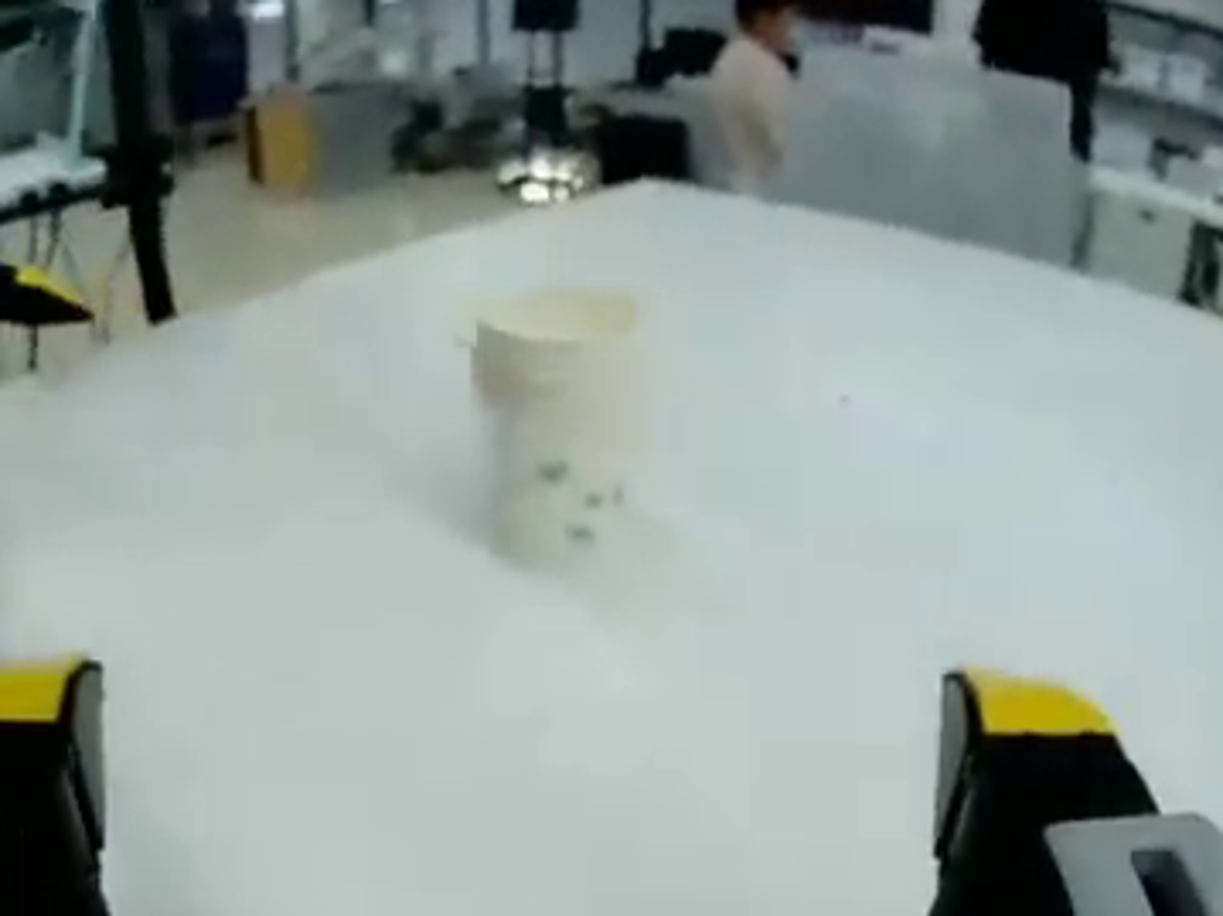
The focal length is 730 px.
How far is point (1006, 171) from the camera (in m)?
0.836
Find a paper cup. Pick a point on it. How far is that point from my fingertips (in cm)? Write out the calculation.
Where the fingertips would meet: pixel (573, 654), depth ≈ 12.8 cm
Paper cup: pixel (556, 366), depth ≈ 26.2 cm
Forward = object depth - fingertip depth = 26.2 - 12.8 = 13.4 cm
Right of the fingertips ≈ 0.4 cm
Down from the fingertips ≈ -5.3 cm
Straight-line distance = sqrt(forward^2 + right^2 + down^2) = sqrt(13.4^2 + 0.4^2 + (-5.3)^2) = 14.4 cm
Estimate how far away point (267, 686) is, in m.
0.241
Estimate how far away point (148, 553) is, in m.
0.308
